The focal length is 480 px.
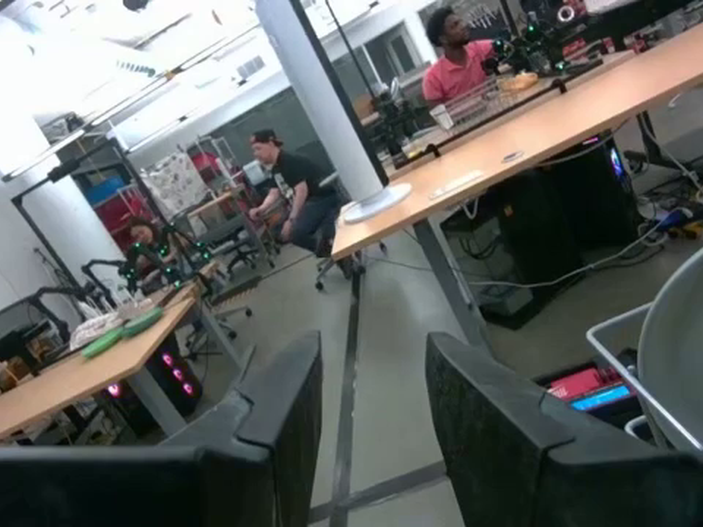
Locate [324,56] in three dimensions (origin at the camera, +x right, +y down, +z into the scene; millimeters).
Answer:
(-97, -730, 1672)

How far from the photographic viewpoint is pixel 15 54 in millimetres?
3788

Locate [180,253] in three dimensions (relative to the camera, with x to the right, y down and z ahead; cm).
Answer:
(-114.2, -6.4, 312.8)

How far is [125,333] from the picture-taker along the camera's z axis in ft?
7.74

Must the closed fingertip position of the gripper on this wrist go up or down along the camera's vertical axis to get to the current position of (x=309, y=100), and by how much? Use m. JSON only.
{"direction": "up", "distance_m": 0.601}

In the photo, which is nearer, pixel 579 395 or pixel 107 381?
pixel 579 395

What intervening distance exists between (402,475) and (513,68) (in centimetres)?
214.4

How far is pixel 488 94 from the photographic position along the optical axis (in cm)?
250.4

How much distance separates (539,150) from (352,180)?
0.66m

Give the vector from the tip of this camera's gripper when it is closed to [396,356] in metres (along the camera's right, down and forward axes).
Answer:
(0.214, 0.442, 2.257)

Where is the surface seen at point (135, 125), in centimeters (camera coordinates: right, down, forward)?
(-224.3, -143.6, 482.7)

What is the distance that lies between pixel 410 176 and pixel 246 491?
202.0cm

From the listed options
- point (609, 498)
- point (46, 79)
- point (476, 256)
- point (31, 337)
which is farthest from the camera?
point (46, 79)

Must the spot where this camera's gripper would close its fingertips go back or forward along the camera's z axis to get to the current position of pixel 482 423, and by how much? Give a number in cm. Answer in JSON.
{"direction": "back", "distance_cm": 3.4}

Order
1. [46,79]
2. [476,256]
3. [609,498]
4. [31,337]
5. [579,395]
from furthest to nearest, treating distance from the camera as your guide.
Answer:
[46,79] > [31,337] > [476,256] > [579,395] > [609,498]

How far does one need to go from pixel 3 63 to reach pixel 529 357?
466.2 centimetres

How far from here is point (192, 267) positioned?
302.4 centimetres

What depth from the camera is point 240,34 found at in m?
4.60

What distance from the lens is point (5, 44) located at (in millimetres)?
3673

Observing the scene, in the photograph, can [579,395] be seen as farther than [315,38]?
No

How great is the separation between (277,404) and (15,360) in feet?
11.70

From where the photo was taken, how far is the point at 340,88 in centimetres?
170.2

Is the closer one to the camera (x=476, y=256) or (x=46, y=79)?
(x=476, y=256)

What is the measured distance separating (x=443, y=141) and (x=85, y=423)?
3040 millimetres

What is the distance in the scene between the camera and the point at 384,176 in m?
1.83

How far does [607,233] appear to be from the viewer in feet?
7.40

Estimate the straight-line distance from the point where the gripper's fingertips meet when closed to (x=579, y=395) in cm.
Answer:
109.8
